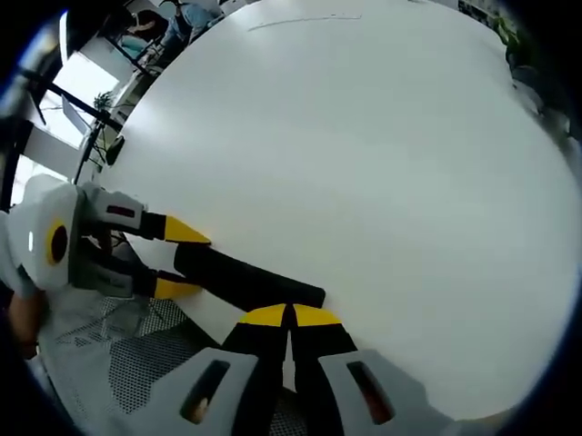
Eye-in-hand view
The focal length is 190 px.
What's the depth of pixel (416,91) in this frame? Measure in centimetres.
13.8

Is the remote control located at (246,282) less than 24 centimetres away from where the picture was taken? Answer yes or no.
Yes.

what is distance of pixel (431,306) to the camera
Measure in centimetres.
10.1

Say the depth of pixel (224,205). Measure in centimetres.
17.8

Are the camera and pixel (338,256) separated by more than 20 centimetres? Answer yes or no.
No.

